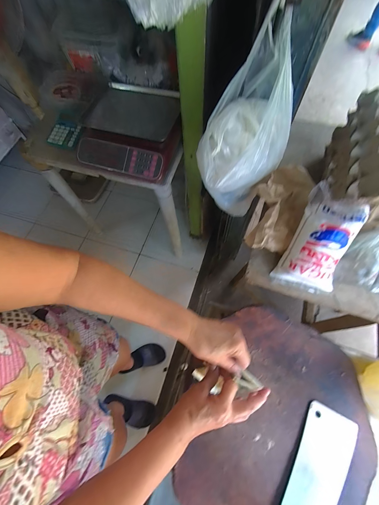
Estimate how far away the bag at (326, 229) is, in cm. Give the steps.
Edges: (325, 181), (276, 278)
Physical span ≈ 22.0 cm
Apparent span = √((325 - 276)² + (278 - 181)²) = 109 px
Focal length ≈ 220 px
Depth = focal length × physical span / apparent span = 220 × 22.0 / 109 = 44.4 cm
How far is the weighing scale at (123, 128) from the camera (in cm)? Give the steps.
Edges: (86, 118), (180, 143)
Physical span ≈ 33.4 cm
Apparent span = √((180 - 86)² + (143 - 118)²) = 97 px
Depth = focal length × physical span / apparent span = 220 × 33.4 / 97 = 75.8 cm
